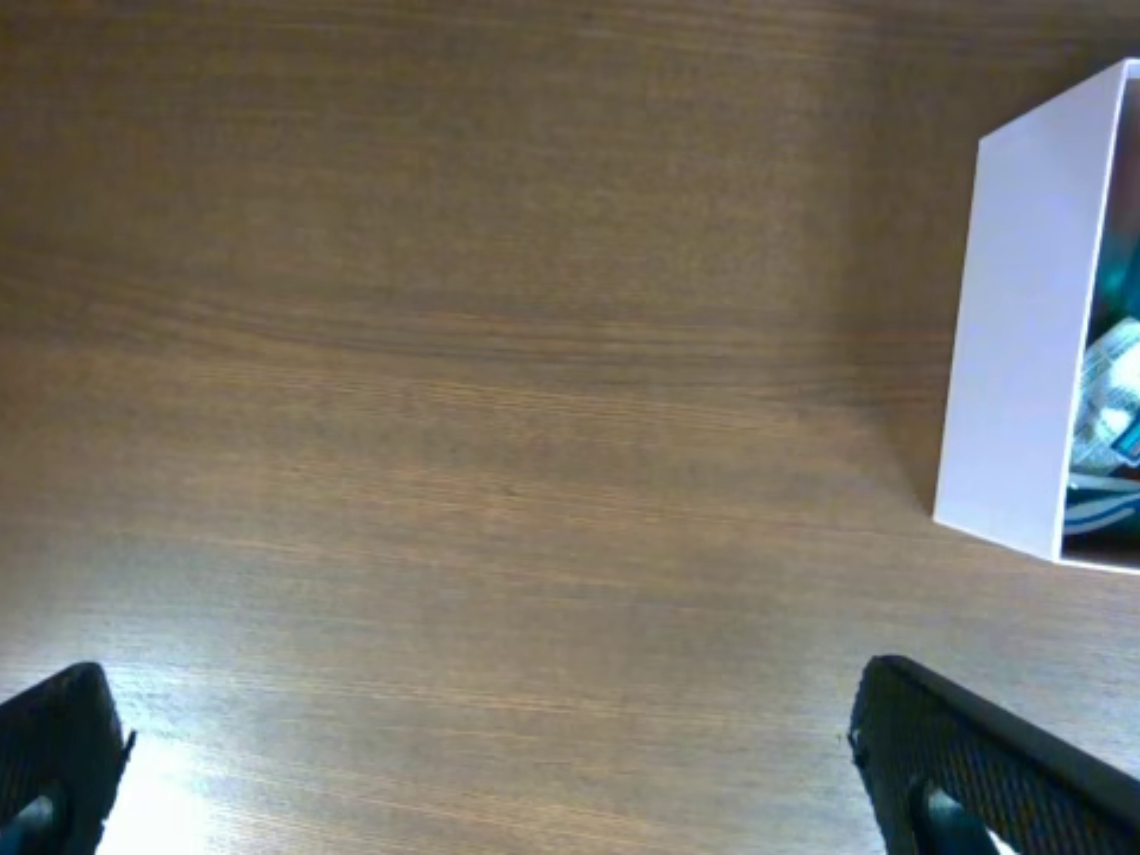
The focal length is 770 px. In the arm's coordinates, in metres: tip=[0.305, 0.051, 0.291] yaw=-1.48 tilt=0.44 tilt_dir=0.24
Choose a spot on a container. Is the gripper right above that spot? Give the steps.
Container: pixel (1029, 333)
Going straight down, the gripper lands at: (537, 482)
Offset right in the picture ≈ 0.205 m
Offset up in the picture ≈ 0.071 m
Picture right, in the arm's axes = (cos(yaw), sin(yaw)) = (cos(-1.48), sin(-1.48)) = (0.091, -0.996)
Picture up, in the arm's axes = (-sin(yaw), cos(yaw)) = (0.996, 0.091)
Move = offset right * picture right + offset up * picture up = 0.205 * (0.091, -0.996) + 0.071 * (0.996, 0.091) = (0.089, -0.198) m
Goal = tip + move = (0.305, 0.051) + (0.089, -0.198) = (0.394, -0.147) m
Distance to move = sqrt(0.089^2 + (-0.198)^2) = 0.217 m
Lined up (within 0.02 m)? 0.217 >= 0.02, so no
